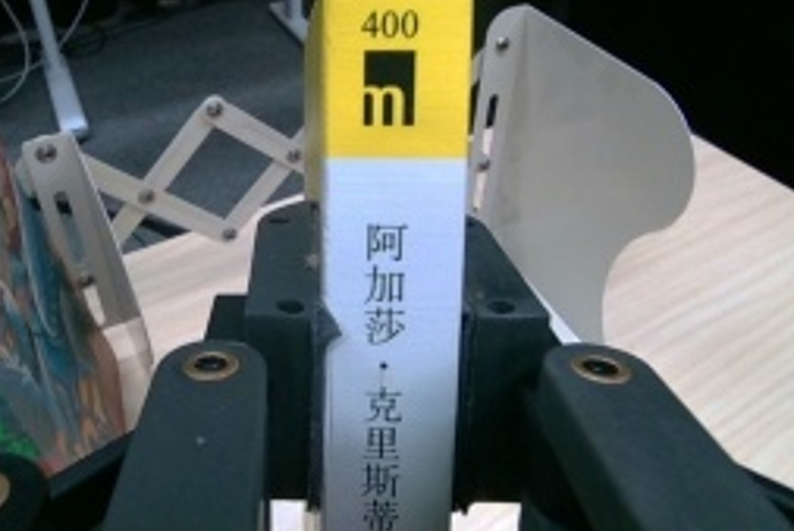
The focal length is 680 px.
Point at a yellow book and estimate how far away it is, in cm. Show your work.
Pixel: (387, 32)
Opposite edges: (323, 265), (464, 268)
Apparent size = sqrt((464 - 323)^2 + (268 - 265)^2) = 141 px
Physical size ≈ 1.6 cm
Depth = focal length * physical size / apparent size = 680 * 1.6 / 141 = 7.7 cm
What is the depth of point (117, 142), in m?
1.661
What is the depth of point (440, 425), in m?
0.080
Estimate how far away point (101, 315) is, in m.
0.409
